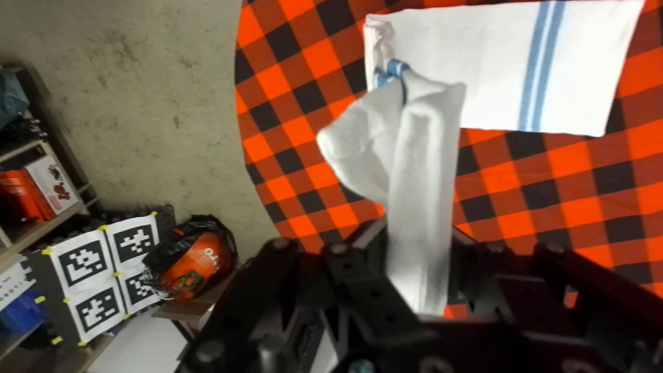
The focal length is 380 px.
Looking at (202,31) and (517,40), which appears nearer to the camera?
(517,40)

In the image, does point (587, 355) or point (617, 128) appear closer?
point (587, 355)

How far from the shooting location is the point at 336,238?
26.36 inches

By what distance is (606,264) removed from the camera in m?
0.535

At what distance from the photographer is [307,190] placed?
635 mm

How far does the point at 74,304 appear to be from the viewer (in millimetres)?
1699

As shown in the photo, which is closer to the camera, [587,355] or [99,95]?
[587,355]

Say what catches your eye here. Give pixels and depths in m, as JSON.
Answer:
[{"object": "dishcloth", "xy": [477, 62], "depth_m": 0.452}]

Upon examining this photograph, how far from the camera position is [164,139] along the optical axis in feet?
5.531

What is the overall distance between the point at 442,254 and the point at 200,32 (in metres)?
1.448

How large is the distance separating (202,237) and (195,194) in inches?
8.21

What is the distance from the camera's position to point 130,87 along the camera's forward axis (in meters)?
1.590

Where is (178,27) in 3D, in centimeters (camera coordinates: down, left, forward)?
(-57.9, 55.5, 137.9)

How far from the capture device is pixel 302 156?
60.1 cm

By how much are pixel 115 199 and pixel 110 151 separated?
29.9cm

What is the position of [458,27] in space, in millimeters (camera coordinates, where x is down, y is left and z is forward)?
(-184, -146, 439)

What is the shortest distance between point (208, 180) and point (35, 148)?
2.730ft

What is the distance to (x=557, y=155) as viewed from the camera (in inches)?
18.90
